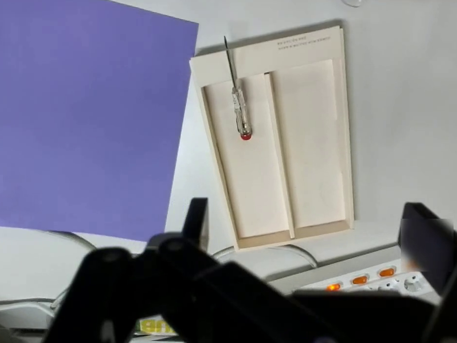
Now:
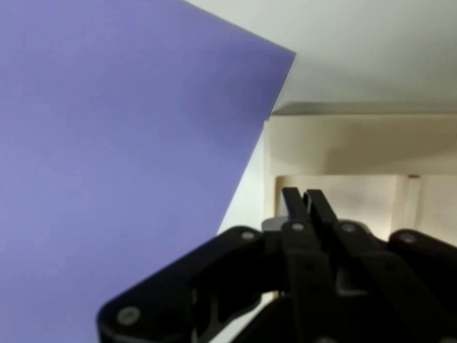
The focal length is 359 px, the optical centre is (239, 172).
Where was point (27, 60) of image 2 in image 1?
[63, 55]
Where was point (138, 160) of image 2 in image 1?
[132, 96]
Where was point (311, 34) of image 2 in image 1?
[203, 12]
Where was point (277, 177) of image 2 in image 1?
[202, 88]
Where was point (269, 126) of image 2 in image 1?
[191, 63]
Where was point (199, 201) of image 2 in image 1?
[169, 112]
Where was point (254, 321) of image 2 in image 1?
on the gripper
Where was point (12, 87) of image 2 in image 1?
[59, 70]
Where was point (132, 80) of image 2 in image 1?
[120, 54]
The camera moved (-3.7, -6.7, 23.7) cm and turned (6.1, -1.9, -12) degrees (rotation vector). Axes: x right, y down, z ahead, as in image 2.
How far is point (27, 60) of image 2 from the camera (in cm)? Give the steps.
Same point in image 1: (63, 55)
Lens distortion: small
With the camera's turn undone = (63, 55) rotated by (-6.1, 1.9, 12) degrees = (106, 66)
Disparity in x = 106 - 27 = 79 px
Pixels from centre = 106 - 239 = -133 px
Depth = (focal length * move right - pixels from centre * move ahead) / disparity = (359 * (-3.7) - (-133) * 23.7) / 79 = (-1328.3 - (-3152.1)) / 79 = 1823.8 / 79 = 23.1 cm
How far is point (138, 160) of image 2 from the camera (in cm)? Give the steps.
Same point in image 1: (132, 96)
Lens distortion: small
With the camera's turn undone = (132, 96) rotated by (-6.1, 1.9, 12) degrees = (160, 117)
Disparity in y = 117 - 160 = -43 px
Pixels from centre = 117 - 172 = -55 px
Depth = (focal length * move down - pixels from centre * move ahead) / disparity = (359 * (-6.7) - (-55) * 23.7) / (-43) = (-2405.3 - (-1303.5)) / (-43) = -1101.8 / (-43) = 25.6 cm
